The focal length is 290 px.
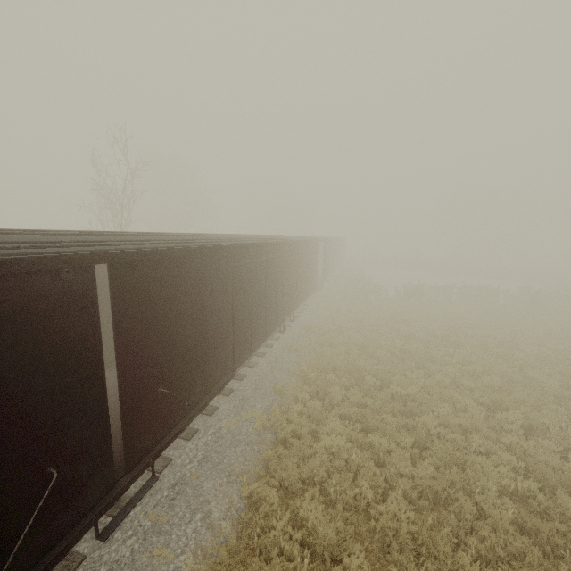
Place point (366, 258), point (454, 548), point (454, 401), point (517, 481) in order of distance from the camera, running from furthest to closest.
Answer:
point (366, 258), point (454, 401), point (517, 481), point (454, 548)

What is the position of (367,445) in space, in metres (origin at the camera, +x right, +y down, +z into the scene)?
(2.14, 4.19, 7.48)

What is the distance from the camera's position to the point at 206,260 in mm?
6414

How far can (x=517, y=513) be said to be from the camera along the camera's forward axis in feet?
18.1

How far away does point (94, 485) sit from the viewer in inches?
155

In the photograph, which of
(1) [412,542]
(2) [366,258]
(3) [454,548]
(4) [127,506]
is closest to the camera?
(4) [127,506]

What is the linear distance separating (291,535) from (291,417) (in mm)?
3170

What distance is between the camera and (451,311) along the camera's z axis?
2064cm

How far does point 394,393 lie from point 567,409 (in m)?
5.68

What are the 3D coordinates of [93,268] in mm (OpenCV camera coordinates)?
(-2507, -227, 3723)

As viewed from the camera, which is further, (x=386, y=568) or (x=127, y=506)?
(x=386, y=568)

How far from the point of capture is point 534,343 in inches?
585

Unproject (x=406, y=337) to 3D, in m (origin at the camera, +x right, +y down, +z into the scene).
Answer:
(6.44, 2.78, 15.22)

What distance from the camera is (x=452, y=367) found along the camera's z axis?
471 inches

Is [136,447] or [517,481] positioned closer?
[136,447]

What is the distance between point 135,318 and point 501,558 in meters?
7.61

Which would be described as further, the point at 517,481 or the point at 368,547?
the point at 517,481

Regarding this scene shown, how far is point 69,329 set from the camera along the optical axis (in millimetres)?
3469

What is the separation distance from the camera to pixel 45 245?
10.9 ft

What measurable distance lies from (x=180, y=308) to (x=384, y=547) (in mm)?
5819

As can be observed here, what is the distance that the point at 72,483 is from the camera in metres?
3.64

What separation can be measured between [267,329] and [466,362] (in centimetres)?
919
